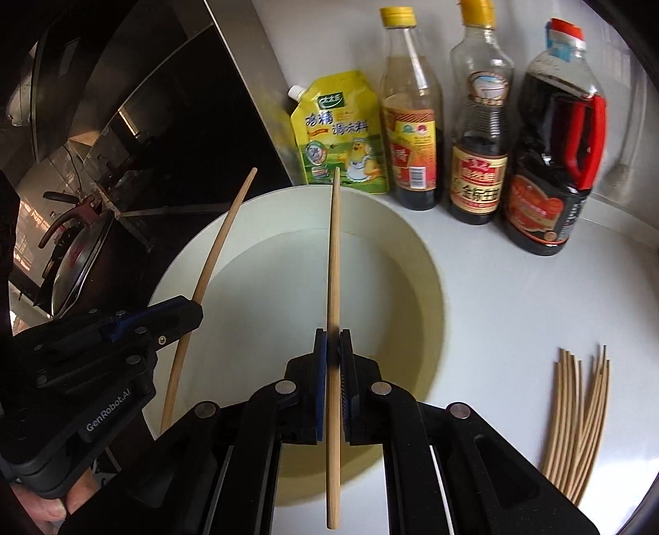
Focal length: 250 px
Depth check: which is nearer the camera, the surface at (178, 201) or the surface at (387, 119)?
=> The surface at (387, 119).
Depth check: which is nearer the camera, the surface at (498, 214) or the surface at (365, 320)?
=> The surface at (365, 320).
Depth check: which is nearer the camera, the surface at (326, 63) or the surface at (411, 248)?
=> The surface at (411, 248).
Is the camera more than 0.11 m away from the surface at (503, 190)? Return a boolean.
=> True
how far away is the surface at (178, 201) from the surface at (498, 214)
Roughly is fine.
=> 0.60 m.
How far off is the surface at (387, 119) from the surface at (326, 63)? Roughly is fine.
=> 0.12 m.
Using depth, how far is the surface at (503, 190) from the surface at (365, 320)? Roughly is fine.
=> 0.22 m.
